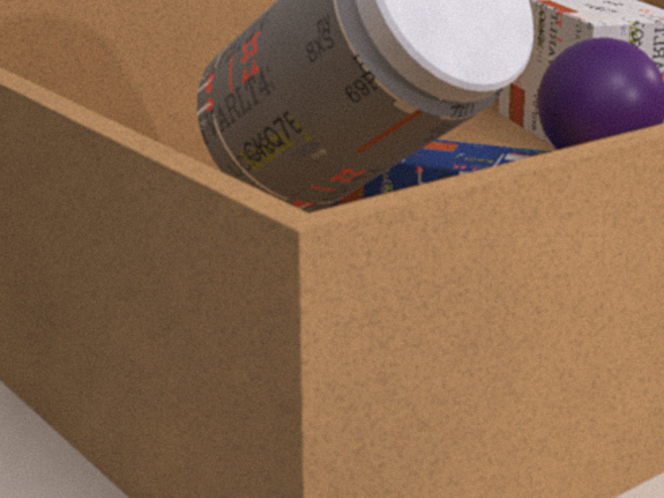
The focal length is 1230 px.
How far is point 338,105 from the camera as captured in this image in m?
0.485

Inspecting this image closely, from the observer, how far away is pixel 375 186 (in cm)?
59.7

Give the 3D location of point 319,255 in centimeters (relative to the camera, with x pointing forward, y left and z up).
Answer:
(28.7, 0.3, -0.2)

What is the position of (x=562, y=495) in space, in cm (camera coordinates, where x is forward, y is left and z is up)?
(37.4, -7.0, -7.6)

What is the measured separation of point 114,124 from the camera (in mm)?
362

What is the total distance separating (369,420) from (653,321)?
0.112 meters

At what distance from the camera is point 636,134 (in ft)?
1.160

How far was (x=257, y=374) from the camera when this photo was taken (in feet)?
1.024

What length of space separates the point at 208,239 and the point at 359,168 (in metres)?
0.210

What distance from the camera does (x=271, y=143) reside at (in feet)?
1.711

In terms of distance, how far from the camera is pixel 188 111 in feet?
2.344

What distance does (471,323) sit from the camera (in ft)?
1.068
